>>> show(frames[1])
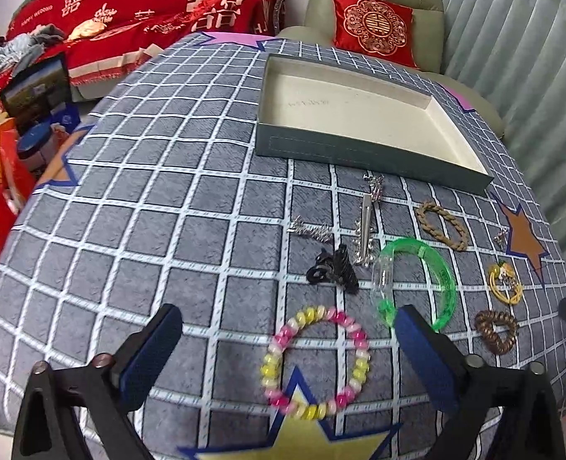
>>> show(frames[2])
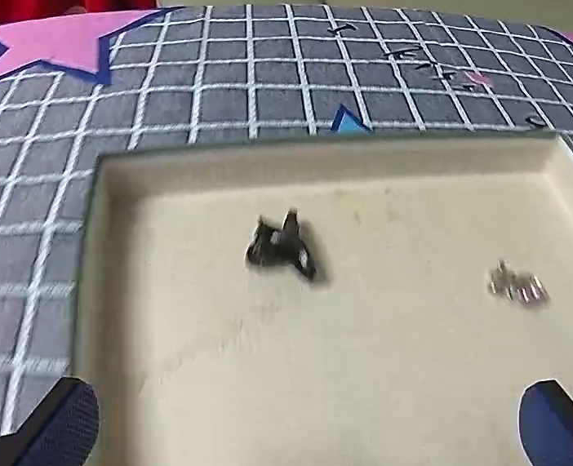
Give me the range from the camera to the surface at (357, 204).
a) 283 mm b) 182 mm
a) 283 mm
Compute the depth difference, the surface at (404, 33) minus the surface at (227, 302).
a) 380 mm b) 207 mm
b) 207 mm
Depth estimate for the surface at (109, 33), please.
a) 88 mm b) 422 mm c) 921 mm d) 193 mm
b) 422 mm
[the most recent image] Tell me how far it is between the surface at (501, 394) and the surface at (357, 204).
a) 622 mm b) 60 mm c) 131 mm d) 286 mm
c) 131 mm
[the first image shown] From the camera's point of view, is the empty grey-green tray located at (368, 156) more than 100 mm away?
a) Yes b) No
a) Yes
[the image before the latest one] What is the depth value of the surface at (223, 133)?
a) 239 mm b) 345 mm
a) 239 mm
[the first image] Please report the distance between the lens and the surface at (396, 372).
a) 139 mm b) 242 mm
a) 139 mm
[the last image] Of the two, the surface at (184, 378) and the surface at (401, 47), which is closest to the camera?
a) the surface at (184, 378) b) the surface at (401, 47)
a) the surface at (184, 378)
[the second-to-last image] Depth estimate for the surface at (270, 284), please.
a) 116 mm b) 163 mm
b) 163 mm
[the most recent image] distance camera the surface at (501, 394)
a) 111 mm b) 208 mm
b) 208 mm
